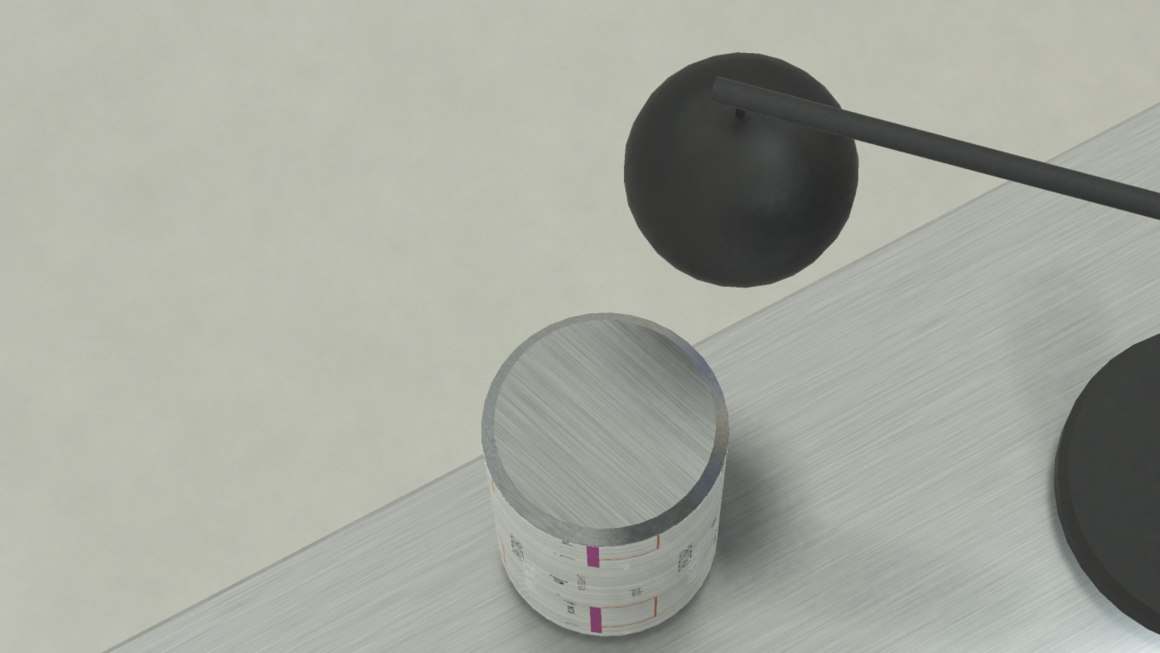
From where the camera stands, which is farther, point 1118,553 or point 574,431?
point 1118,553

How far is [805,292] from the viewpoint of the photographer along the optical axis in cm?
85.0

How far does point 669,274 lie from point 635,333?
0.916 meters

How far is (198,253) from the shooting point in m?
1.653

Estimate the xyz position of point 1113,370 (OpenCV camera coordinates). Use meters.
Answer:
(0.182, 0.015, 0.822)

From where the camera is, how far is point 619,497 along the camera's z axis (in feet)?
2.321

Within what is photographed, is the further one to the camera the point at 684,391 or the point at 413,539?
the point at 413,539

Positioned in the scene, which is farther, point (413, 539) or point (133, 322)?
point (133, 322)

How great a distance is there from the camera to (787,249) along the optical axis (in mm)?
673

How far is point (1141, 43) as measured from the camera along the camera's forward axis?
170.2cm

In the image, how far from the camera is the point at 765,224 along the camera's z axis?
2.183ft

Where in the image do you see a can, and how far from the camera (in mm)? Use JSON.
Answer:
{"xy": [606, 471], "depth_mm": 710}

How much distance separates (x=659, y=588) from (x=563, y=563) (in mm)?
44

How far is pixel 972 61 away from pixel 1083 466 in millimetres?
926

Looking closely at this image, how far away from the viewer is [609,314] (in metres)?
0.733

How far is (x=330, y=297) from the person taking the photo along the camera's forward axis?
1.639 m

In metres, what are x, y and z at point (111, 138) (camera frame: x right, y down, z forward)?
(-0.328, -0.131, 1.688)

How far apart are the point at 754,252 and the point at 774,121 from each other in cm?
3.7
